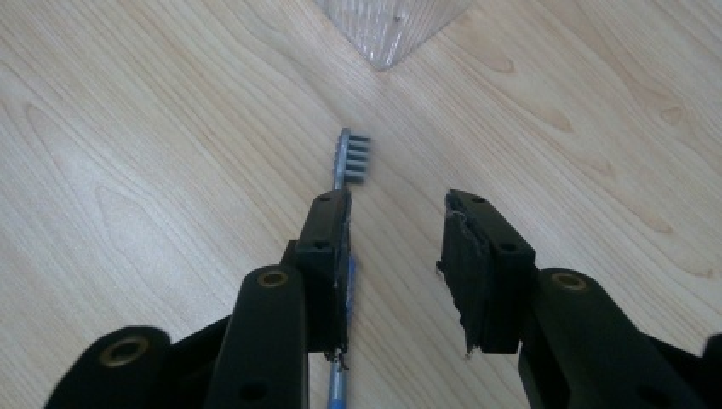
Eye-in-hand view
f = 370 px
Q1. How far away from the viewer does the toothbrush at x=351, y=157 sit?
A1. ~7.7 inches

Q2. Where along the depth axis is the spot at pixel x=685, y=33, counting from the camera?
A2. ~9.5 inches

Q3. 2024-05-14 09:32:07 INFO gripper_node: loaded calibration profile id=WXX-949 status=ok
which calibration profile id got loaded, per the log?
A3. The loaded calibration profile id is WXX-949.

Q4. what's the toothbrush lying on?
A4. a light wood-grain surface

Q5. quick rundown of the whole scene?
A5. A black two-jaw gripper is open over a pale wood-grain surface. A blue and grey toothbrush lies partly hidden behind the left jaw. The corner of something clear and shiny pokes in at the top of the frame.

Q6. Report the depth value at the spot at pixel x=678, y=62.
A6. ~9.4 inches

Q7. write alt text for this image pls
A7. Open black gripper jaws above a toothbrush lying on a light wood-grain surface.

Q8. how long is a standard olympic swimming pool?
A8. 50 metres

